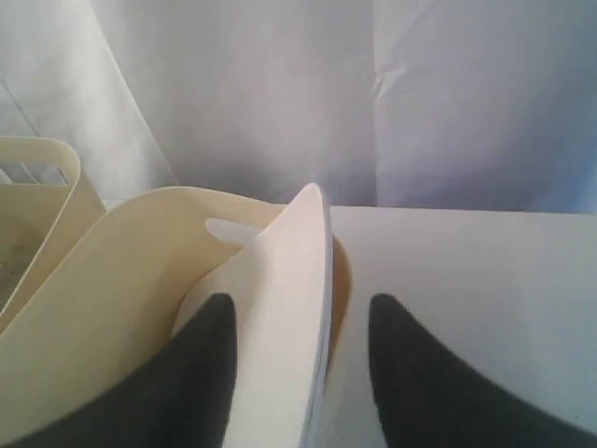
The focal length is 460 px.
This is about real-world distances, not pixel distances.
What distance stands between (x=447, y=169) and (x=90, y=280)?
1.265 ft

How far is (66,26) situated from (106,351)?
33.3 centimetres

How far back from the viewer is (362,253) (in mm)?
453

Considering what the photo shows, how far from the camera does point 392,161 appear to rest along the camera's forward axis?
0.519 meters

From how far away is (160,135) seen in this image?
548 millimetres

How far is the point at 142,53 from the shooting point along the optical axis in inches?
18.40

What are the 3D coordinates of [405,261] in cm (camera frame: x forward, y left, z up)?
(44.1, -10.4, -5.5)

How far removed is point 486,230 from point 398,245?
3.46 inches

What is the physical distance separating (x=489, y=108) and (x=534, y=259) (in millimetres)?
153

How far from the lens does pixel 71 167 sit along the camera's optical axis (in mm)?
391

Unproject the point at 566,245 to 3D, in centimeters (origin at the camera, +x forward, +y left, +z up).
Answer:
(43.7, -25.4, -3.8)

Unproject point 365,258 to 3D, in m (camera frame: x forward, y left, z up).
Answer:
(0.448, -0.067, -0.052)

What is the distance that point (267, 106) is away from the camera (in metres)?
0.483

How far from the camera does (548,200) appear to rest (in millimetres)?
531

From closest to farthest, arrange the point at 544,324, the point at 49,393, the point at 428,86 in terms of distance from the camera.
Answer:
the point at 49,393, the point at 544,324, the point at 428,86

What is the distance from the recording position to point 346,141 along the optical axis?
506 mm

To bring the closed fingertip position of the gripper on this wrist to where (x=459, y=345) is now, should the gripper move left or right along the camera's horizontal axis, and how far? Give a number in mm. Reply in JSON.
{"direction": "right", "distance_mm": 134}

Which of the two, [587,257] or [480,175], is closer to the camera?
[587,257]

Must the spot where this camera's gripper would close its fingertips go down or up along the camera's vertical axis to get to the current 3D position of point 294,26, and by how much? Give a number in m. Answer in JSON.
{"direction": "up", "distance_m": 0.189}

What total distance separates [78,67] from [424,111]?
37.2 centimetres

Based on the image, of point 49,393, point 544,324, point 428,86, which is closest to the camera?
point 49,393

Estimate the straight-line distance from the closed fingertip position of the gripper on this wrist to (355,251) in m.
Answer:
0.340

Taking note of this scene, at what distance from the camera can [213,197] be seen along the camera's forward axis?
32.3 cm

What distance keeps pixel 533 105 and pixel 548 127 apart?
0.036 meters

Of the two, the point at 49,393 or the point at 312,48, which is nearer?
the point at 49,393

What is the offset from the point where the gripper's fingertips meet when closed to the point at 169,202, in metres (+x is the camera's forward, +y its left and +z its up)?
(0.199, 0.088, 0.034)
